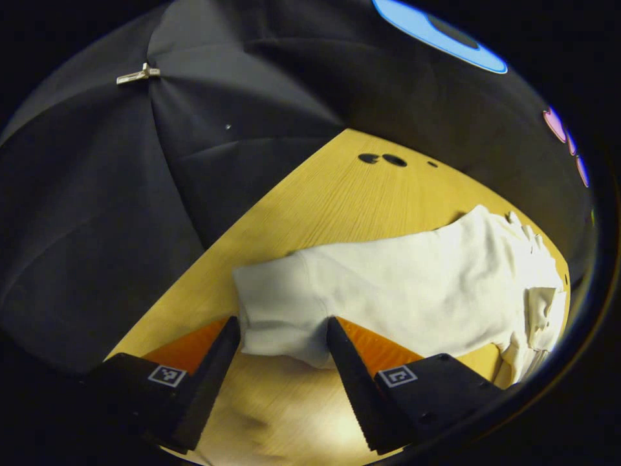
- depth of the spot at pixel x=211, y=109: 344 mm
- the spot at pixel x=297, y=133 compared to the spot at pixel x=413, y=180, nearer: The spot at pixel x=413, y=180
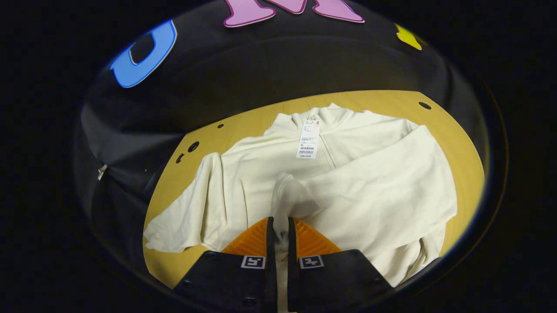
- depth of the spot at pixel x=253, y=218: 197 mm
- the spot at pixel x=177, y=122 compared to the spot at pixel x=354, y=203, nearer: The spot at pixel x=354, y=203
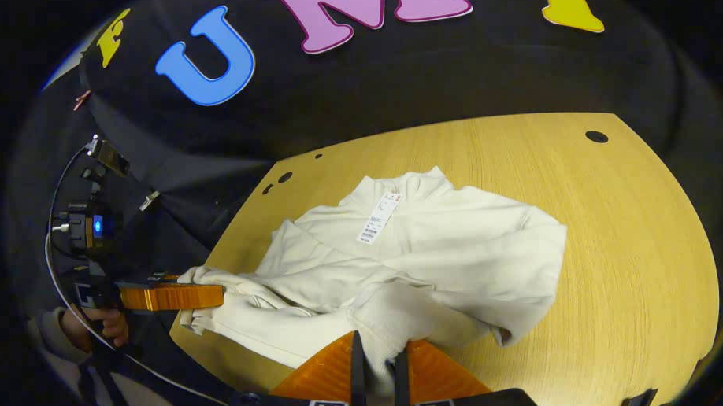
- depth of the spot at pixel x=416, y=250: 356 mm
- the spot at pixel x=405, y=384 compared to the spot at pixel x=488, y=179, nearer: The spot at pixel x=405, y=384
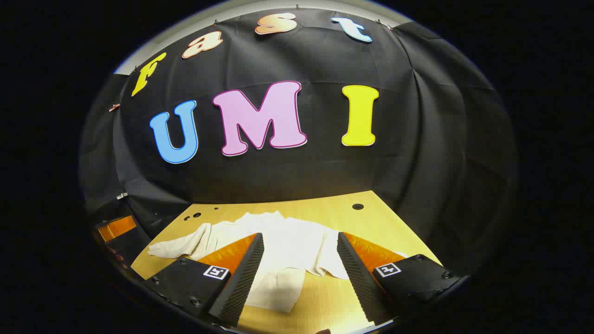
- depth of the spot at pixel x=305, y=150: 640 mm
